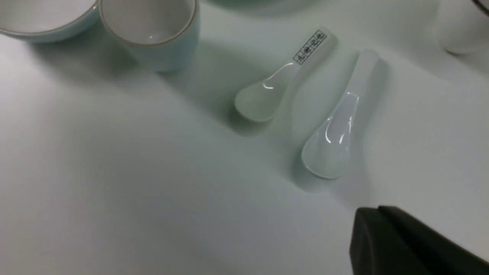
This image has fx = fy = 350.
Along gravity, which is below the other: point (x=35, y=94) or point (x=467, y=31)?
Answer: point (x=35, y=94)
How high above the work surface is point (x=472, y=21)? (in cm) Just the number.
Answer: 6.5
